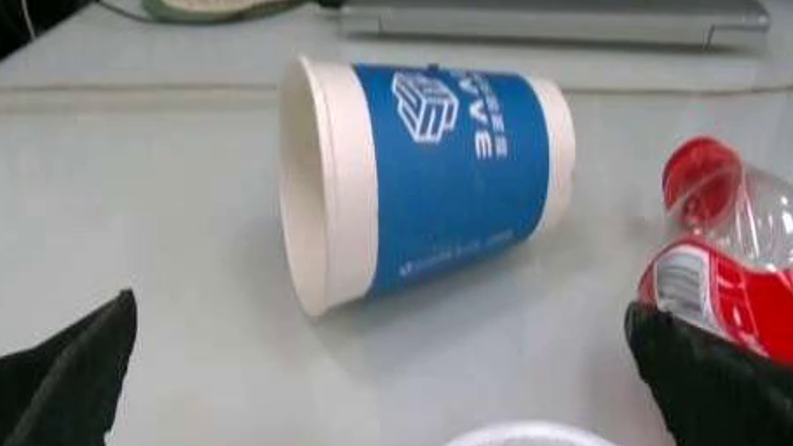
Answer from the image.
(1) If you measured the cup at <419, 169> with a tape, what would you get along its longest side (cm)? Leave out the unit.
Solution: 13.1
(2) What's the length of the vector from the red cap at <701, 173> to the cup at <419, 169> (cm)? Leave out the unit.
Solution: 12.6
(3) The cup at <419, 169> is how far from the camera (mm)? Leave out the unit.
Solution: 216
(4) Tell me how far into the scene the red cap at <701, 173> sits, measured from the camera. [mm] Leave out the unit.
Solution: 238
